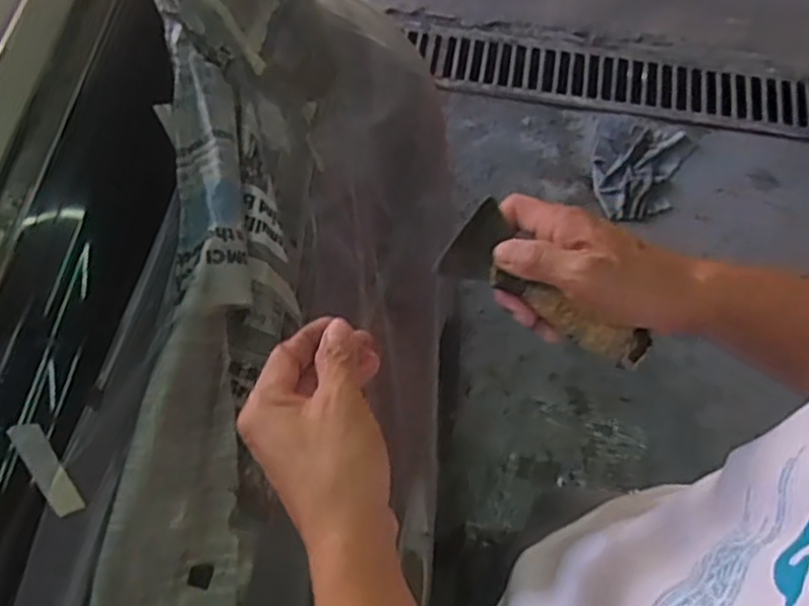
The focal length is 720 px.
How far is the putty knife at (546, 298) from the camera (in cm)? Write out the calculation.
Edge pixels: (465, 222), (633, 367)
Actual size across the line of sight ≈ 14.1 cm
Size in the image = √((633 − 465)² + (367 − 222)²) = 222 px
Depth = focal length × actual size / size in the image = 720 × 14.1 / 222 = 45.7 cm
